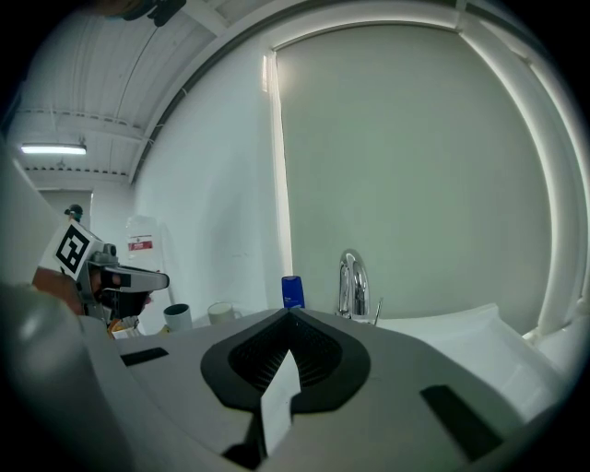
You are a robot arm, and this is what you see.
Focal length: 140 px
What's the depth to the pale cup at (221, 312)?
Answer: 36.3 cm
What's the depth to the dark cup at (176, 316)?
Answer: 27.8 cm
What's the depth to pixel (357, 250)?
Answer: 45.4 cm
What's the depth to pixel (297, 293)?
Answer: 32.8 cm
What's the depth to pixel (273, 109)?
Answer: 55.4 cm
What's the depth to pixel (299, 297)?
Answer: 32.9 cm
